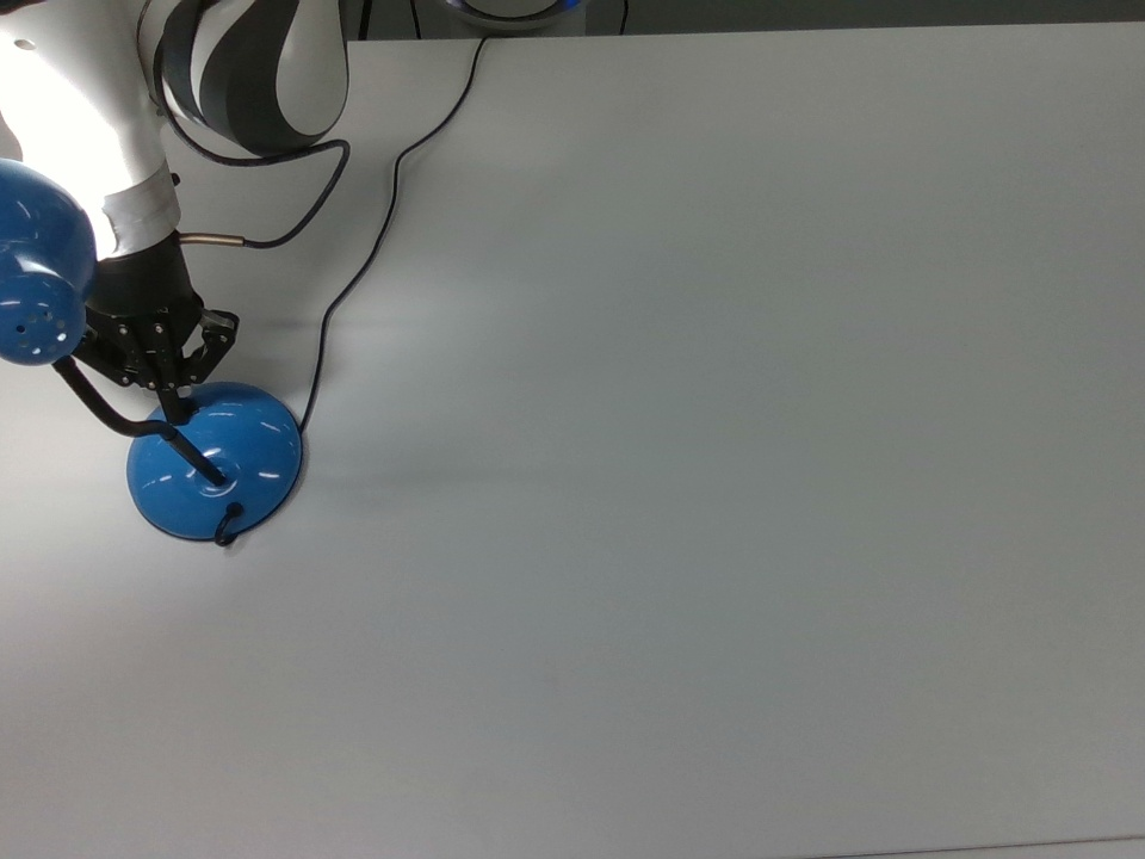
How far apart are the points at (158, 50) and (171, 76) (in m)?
0.017
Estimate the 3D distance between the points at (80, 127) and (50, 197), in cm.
6.0
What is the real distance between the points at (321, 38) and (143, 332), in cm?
26.8
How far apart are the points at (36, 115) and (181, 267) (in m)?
0.153
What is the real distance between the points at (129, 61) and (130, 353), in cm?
23.2
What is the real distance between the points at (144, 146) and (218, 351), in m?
0.174
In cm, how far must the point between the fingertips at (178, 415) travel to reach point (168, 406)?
2.3
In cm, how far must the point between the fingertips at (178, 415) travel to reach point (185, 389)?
3.5
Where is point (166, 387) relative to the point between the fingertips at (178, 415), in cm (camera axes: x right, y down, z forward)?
0.1, -2.2, -2.7
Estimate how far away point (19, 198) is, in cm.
69.2
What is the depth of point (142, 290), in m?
0.739
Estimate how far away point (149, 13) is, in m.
0.671
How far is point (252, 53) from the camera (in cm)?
64.2
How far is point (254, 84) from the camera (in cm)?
64.9
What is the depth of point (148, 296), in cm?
74.3
